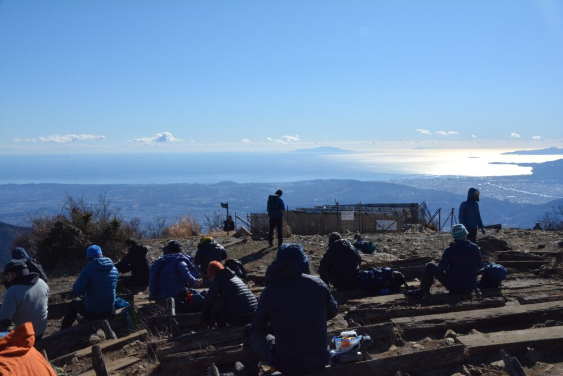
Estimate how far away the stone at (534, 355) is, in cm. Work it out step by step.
Edges: (533, 348), (533, 364)
Real span ≈ 17.6 cm
Span in pixels = 364 - 348 = 16 px
Focal length ≈ 450 px
Depth = focal length × real span / span in pixels = 450 × 17.6 / 16 = 495.0 cm
